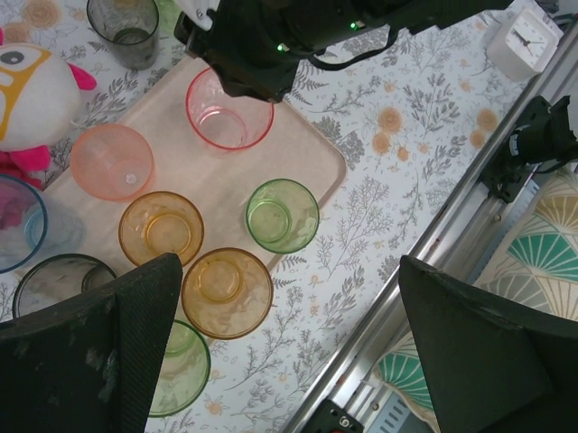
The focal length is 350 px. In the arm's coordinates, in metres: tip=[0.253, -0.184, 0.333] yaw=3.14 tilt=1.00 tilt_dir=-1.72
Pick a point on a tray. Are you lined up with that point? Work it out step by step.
Tray: at (218, 179)
Spot straight below the gripper: (245, 258)
Error right in the image ≈ -0.024 m
Error up in the image ≈ 0.102 m
Image right, in the arm's axes = (cos(yaw), sin(yaw)) = (cos(3.14), sin(3.14)) = (-1.000, 0.002)
Image up, in the arm's axes = (-sin(yaw), cos(yaw)) = (-0.002, -1.000)
Move = error right × image right + error up × image up = -0.024 × (-1.000, 0.002) + 0.102 × (-0.002, -1.000) = (0.024, -0.102) m
New position = tip + move = (0.253, -0.184) + (0.024, -0.102) = (0.277, -0.286) m
Length of the move = √(0.024² + (-0.102)²) = 0.105 m
Lined up (within 0.02 m)? 0.105 ≥ 0.02, so no
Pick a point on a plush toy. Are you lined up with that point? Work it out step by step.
Plush toy: at (41, 85)
Spot straight below the gripper: (245, 258)
Error right in the image ≈ -0.207 m
Error up in the image ≈ 0.176 m
Image right, in the arm's axes = (cos(yaw), sin(yaw)) = (cos(3.14), sin(3.14)) = (-1.000, 0.002)
Image up, in the arm's axes = (-sin(yaw), cos(yaw)) = (-0.002, -1.000)
Move = error right × image right + error up × image up = -0.207 × (-1.000, 0.002) + 0.176 × (-0.002, -1.000) = (0.207, -0.176) m
New position = tip + move = (0.253, -0.184) + (0.207, -0.176) = (0.460, -0.360) m
Length of the move = √(0.207² + (-0.176)²) = 0.272 m
Lined up (within 0.02 m)? 0.272 ≥ 0.02, so no
